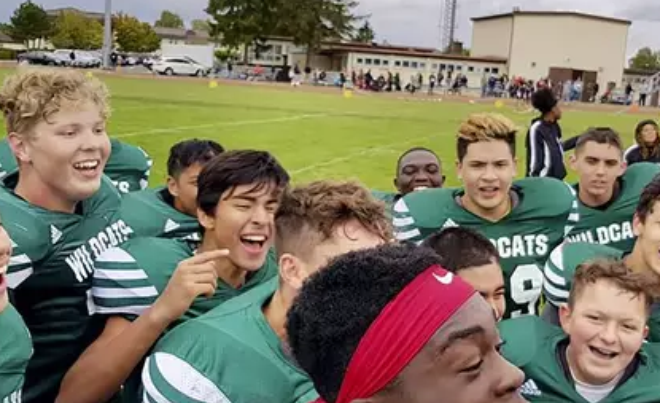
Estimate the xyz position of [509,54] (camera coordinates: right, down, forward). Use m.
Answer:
(13.49, -11.00, 58.35)

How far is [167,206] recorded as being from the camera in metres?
4.21

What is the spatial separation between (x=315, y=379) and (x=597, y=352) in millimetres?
1525

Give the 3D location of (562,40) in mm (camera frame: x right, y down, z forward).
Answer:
(16927, -11738, 56352)

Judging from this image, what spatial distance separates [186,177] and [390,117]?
21633mm

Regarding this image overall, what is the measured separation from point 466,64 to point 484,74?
1.48m

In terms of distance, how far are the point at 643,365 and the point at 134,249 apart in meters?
1.90

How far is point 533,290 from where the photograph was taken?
4.10 m

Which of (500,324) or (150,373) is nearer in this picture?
(150,373)

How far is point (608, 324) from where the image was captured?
2684 millimetres

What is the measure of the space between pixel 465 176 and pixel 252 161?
168cm

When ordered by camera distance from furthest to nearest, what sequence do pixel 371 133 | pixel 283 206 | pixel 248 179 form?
pixel 371 133 → pixel 248 179 → pixel 283 206

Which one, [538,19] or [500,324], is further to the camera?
[538,19]

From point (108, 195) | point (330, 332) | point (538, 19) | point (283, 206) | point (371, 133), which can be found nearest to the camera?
point (330, 332)

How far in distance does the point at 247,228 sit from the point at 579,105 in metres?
39.7

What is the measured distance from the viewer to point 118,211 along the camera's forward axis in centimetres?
371

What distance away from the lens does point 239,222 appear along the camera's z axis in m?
2.90

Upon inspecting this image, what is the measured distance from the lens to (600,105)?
4109 cm

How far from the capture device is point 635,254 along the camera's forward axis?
137 inches

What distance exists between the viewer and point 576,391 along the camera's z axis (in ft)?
8.66

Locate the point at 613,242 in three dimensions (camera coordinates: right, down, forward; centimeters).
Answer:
(178, 26, 482)

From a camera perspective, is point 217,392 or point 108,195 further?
point 108,195

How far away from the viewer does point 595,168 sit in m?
4.98
